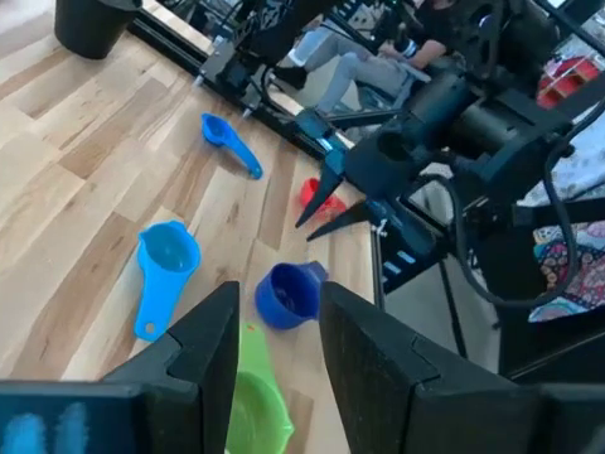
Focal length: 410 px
### how far do I still have to push forward to be even with the light blue cup at 167,244
Report lengths in centimetres. Reply in plain English.
Still 32.7 cm.

### In the left-right direction, how far is the light blue cup at 167,244 from the fingers? Report lengths in centimetres. Reply in plain English.
10.0 cm left, approximately.

